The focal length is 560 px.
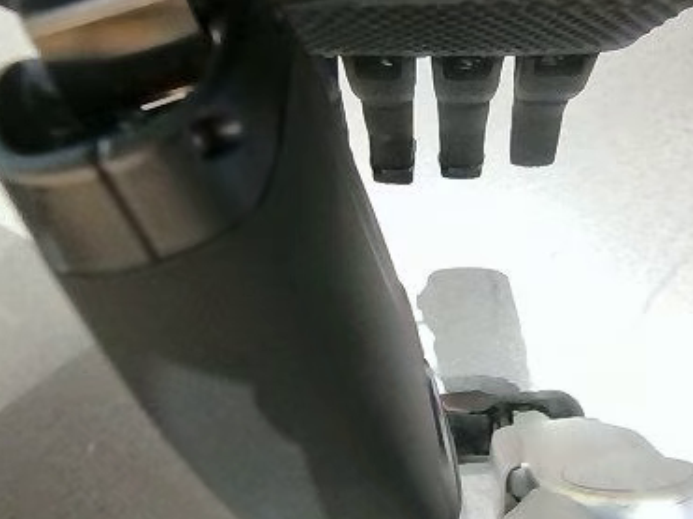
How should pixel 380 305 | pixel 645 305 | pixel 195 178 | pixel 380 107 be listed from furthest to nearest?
pixel 645 305 > pixel 380 107 > pixel 380 305 > pixel 195 178

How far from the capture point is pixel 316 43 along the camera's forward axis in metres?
0.087

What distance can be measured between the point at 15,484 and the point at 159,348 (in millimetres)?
758

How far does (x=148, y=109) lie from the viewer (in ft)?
0.180

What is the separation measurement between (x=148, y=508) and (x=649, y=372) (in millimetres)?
567

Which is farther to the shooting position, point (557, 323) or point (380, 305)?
point (557, 323)

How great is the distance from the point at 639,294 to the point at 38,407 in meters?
0.699

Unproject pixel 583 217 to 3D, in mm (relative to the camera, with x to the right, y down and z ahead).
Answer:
(269, -48, 627)

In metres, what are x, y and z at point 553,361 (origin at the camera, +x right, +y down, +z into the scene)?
(0.227, 0.112, 0.605)

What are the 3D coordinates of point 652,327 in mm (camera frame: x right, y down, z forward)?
(331, 74, 588)

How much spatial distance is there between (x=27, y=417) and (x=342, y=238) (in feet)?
2.483

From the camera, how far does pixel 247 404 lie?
0.229ft

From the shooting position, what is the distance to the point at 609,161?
0.633 metres

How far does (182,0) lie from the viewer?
5.3 centimetres

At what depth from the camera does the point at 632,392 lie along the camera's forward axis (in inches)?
22.86

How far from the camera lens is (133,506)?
652 mm

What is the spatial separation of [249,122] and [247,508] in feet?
0.192

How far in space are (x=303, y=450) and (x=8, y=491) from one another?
2.469ft

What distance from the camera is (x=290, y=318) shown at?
0.064 meters

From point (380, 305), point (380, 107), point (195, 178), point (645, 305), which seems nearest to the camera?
point (195, 178)

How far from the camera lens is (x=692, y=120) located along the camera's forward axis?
62.0cm

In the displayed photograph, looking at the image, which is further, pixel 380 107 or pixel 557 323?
pixel 557 323

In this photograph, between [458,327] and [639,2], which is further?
[458,327]
